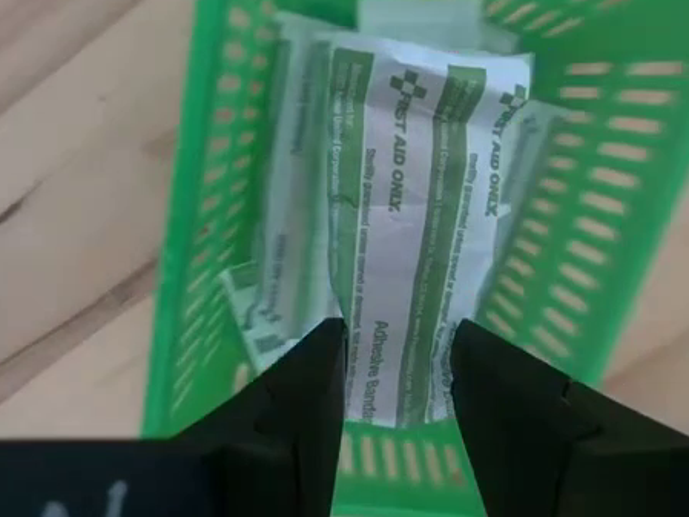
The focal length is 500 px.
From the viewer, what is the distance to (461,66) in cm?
7.4

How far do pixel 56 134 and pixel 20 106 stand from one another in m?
0.01

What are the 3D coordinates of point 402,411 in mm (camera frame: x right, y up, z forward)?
(12, -33, 105)

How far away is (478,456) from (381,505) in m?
0.06

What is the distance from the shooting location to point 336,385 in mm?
85

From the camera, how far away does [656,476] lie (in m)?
0.04

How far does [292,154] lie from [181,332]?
0.191 ft

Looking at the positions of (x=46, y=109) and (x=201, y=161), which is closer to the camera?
(x=201, y=161)

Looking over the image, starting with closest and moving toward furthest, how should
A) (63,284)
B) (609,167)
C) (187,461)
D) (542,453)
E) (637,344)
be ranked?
1. (187,461)
2. (542,453)
3. (609,167)
4. (63,284)
5. (637,344)

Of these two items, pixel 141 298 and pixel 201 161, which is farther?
pixel 141 298

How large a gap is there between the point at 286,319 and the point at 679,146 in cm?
10.9

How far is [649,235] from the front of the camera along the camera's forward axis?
4.56 inches

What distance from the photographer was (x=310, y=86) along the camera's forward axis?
0.14 meters

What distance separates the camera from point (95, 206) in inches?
6.22

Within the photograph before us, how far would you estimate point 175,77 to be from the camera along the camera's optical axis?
147 millimetres

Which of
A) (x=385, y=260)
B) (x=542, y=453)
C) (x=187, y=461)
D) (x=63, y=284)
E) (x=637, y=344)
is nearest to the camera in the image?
(x=187, y=461)

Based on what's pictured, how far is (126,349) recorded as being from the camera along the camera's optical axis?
17.5 centimetres

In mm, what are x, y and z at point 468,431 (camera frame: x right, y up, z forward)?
(23, -32, 92)

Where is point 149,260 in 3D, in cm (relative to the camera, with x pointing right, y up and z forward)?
(-6.4, 0.0, 16.5)

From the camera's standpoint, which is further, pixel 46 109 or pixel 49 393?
pixel 49 393

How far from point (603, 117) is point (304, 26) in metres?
0.09

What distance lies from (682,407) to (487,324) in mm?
109

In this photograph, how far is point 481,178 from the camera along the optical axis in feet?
0.27
